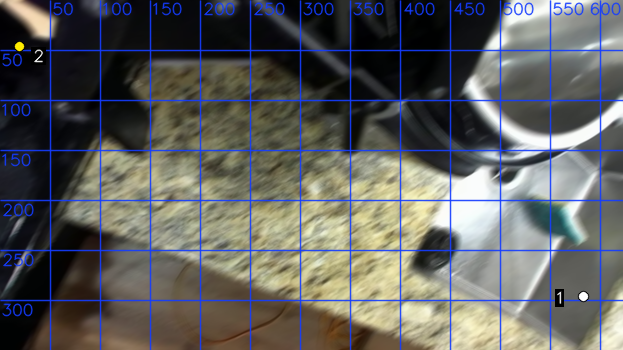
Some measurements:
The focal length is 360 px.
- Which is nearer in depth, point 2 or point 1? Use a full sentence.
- Of point 1 and point 2, the one nearer the lens is point 2.
